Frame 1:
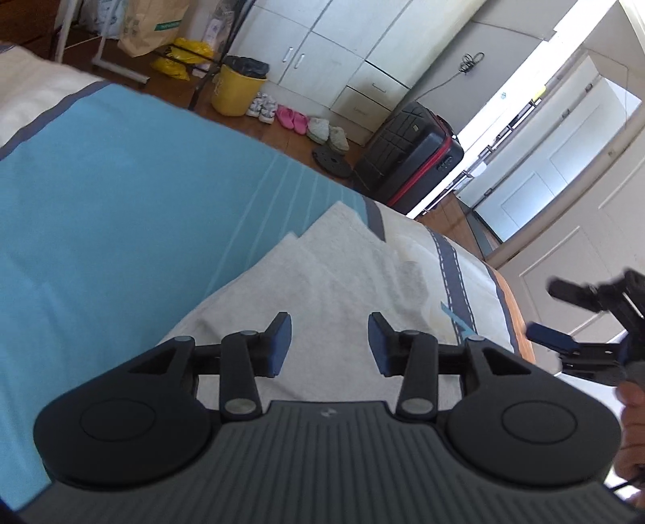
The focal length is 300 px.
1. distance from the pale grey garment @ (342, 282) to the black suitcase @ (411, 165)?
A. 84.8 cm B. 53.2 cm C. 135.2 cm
A. 84.8 cm
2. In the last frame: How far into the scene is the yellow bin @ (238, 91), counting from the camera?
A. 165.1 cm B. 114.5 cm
B. 114.5 cm
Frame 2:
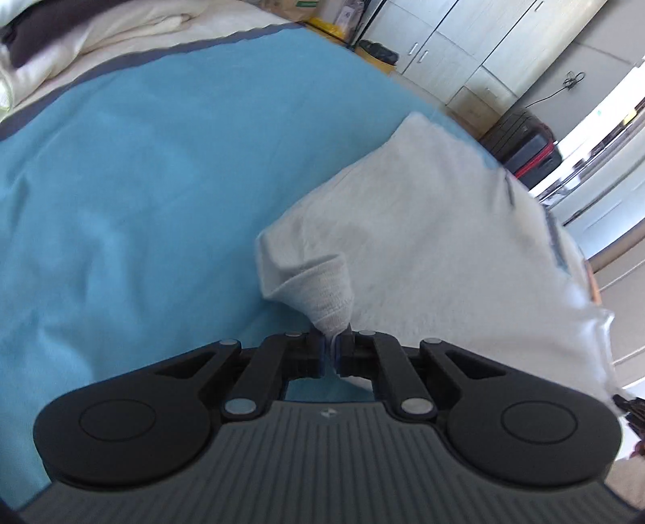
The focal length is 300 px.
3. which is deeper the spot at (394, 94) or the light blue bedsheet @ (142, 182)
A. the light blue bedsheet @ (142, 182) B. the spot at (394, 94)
B. the spot at (394, 94)
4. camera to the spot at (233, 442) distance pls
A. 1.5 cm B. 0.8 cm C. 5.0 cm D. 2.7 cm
C. 5.0 cm
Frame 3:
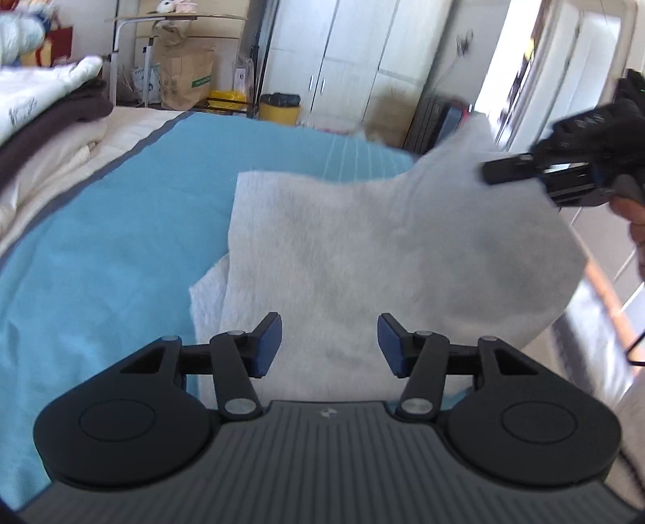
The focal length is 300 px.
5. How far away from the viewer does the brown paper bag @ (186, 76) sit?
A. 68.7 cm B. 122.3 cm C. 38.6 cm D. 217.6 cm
B. 122.3 cm
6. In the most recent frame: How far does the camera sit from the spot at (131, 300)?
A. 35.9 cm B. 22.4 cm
B. 22.4 cm
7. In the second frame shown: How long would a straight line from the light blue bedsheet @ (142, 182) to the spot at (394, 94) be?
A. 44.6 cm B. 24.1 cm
A. 44.6 cm
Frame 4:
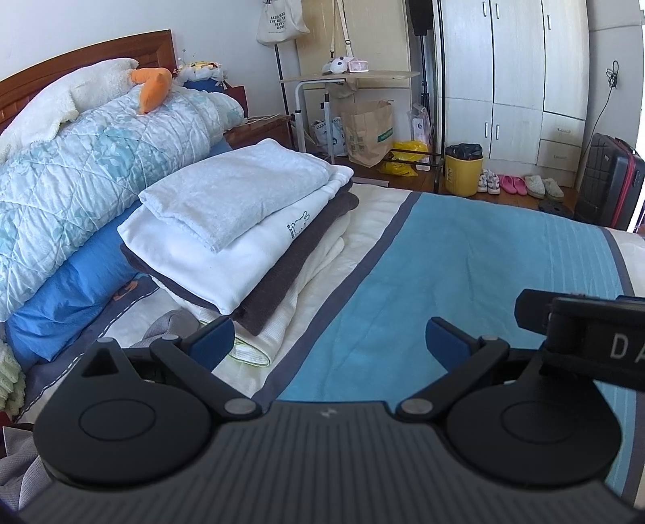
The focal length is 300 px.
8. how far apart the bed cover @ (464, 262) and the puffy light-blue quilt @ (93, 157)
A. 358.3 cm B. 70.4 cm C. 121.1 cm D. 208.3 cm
B. 70.4 cm
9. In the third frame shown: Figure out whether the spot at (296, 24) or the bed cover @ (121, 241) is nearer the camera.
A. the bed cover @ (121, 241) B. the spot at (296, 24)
A. the bed cover @ (121, 241)
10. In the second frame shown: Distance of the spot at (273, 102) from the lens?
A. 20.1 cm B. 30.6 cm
B. 30.6 cm
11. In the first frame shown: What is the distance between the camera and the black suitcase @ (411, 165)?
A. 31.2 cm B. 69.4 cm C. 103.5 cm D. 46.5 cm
C. 103.5 cm
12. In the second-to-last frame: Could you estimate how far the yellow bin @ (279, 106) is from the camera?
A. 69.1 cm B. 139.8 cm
B. 139.8 cm
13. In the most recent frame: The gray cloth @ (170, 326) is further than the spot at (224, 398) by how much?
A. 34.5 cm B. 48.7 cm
A. 34.5 cm
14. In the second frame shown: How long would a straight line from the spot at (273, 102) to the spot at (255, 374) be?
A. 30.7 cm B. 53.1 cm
A. 30.7 cm
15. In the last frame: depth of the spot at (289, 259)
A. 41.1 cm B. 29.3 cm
A. 41.1 cm
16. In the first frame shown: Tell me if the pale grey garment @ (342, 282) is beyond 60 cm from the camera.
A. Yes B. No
B. No
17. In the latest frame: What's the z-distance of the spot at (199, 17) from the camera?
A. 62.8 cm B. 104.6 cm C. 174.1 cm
B. 104.6 cm
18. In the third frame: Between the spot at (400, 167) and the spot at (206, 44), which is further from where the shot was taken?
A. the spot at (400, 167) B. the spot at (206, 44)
B. the spot at (206, 44)
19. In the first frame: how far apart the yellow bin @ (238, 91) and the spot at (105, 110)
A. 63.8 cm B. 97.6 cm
B. 97.6 cm
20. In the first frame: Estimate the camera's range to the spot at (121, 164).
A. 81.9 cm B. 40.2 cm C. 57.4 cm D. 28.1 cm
D. 28.1 cm
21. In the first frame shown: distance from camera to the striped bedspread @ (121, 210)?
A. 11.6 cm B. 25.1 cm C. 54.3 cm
B. 25.1 cm
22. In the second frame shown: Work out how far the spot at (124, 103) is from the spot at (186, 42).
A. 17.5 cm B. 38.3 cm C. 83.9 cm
A. 17.5 cm
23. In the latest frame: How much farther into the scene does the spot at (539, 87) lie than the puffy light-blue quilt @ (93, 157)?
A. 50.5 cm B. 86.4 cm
B. 86.4 cm
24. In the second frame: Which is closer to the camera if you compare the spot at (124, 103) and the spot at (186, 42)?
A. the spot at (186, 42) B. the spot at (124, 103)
B. the spot at (124, 103)
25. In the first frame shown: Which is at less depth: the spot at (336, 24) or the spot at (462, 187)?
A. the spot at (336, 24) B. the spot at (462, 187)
A. the spot at (336, 24)
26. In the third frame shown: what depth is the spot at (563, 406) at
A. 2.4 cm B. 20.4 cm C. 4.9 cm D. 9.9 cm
C. 4.9 cm
